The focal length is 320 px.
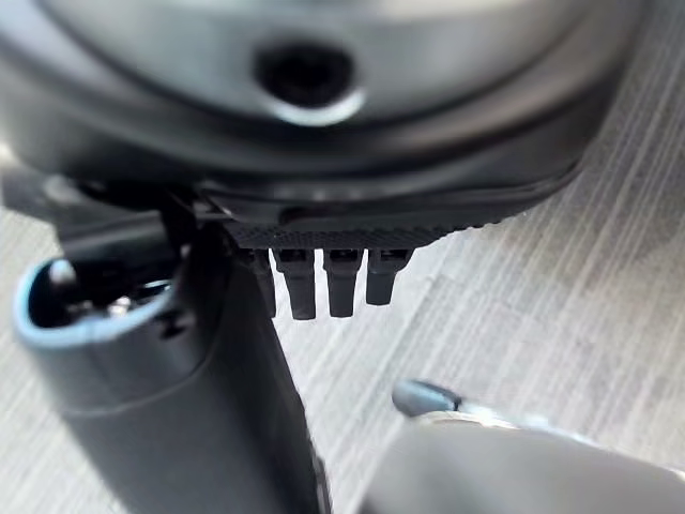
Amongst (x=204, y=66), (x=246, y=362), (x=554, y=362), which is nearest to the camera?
(x=204, y=66)

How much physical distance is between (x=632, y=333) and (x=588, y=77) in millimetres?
727

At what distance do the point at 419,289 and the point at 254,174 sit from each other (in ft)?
1.88

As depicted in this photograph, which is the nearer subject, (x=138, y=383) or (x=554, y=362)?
(x=138, y=383)

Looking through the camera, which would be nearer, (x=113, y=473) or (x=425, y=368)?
(x=113, y=473)

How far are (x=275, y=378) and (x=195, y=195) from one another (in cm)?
4.2

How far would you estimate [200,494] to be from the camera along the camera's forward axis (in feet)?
0.22

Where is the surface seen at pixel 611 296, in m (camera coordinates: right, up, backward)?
(0.492, -0.048, -0.587)

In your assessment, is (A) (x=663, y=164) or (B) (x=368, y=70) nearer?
(B) (x=368, y=70)

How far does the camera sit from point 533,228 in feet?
2.00

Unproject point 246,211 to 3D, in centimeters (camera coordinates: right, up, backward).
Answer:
(-1.8, 1.1, -6.4)

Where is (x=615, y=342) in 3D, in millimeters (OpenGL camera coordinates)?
(489, -129, -575)

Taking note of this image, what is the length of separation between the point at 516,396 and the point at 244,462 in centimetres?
62.2

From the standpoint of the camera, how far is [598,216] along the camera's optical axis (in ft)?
2.00

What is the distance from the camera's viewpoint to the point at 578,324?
0.58 meters

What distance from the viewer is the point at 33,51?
40 mm

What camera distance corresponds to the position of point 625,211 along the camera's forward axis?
23.94 inches

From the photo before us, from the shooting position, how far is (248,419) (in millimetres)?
65

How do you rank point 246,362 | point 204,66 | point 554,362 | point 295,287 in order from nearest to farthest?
point 204,66
point 246,362
point 295,287
point 554,362

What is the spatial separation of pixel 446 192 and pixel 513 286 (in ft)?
2.00

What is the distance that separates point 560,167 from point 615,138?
0.79 m

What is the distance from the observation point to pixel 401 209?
7.2 centimetres

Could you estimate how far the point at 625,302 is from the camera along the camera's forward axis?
1.918 feet
